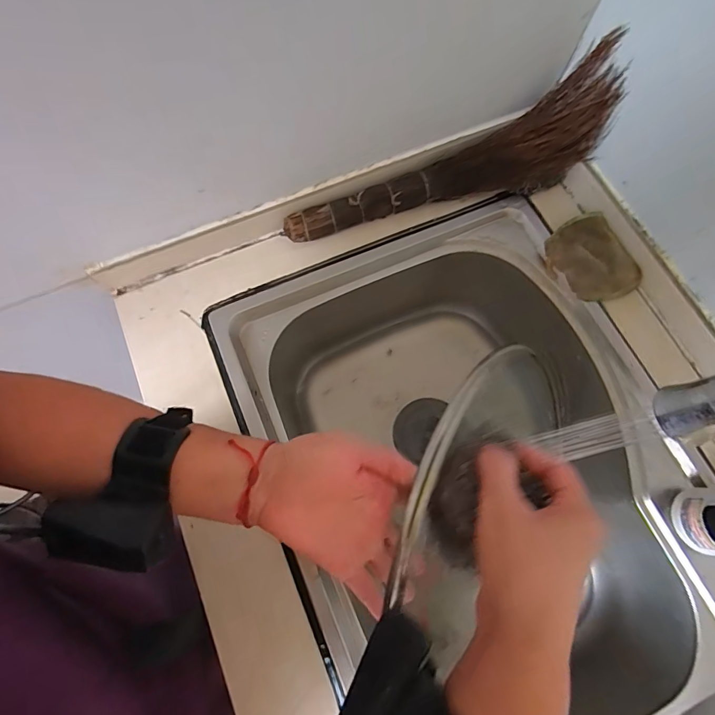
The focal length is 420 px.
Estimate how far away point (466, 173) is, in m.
0.446
